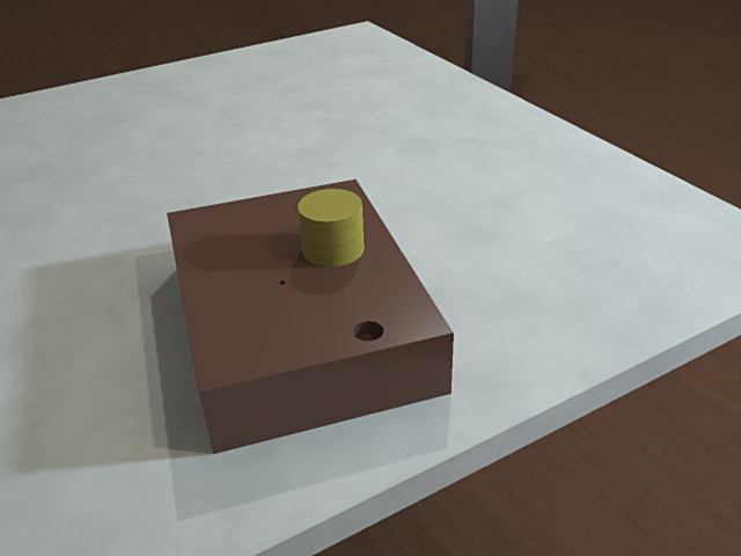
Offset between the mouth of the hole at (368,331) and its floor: 0.010 metres
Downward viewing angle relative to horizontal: 36 degrees
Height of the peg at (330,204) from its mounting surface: 0.038 metres
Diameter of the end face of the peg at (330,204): 0.045 metres
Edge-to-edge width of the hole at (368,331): 0.020 metres
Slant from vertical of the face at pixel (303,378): 0 degrees
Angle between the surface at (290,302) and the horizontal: 0 degrees
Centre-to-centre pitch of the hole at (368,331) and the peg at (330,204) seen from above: 0.098 metres
